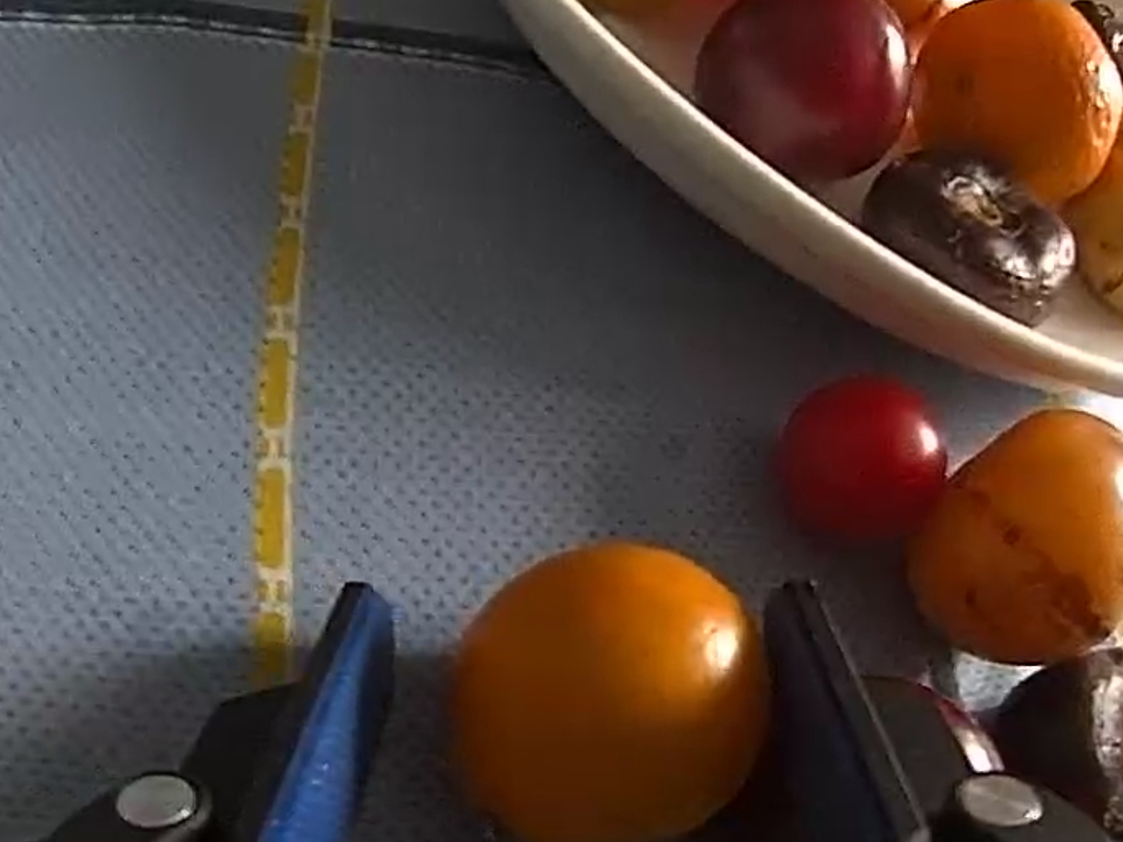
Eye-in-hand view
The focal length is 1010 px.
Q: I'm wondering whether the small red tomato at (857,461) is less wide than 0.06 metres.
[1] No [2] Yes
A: 2
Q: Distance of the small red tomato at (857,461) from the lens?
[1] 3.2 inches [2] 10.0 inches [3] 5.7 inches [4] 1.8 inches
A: 3
